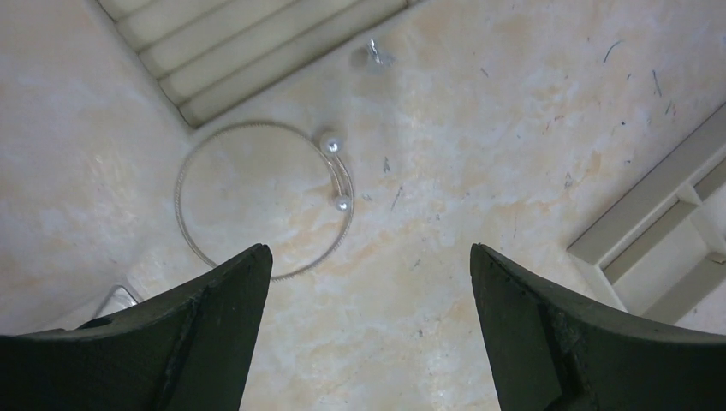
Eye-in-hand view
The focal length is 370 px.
The camera is separated from the ridged tray at [257, 34] by 8 inches.
In this photo, of the surface at [40, 256] and the split tray at [638, 201], the one closer to the camera is the surface at [40, 256].
A straight line from the ridged tray at [257, 34] to the split tray at [638, 201] would be 12 inches long.
Of the surface at [659, 265] and the surface at [220, 227], the more remote from the camera is the surface at [659, 265].
The depth of the surface at [211, 211] is 9 inches.
The distance from the camera to the surface at [649, 33] is 11 inches.
From the lens, the surface at [312, 159] is about 9 inches away.
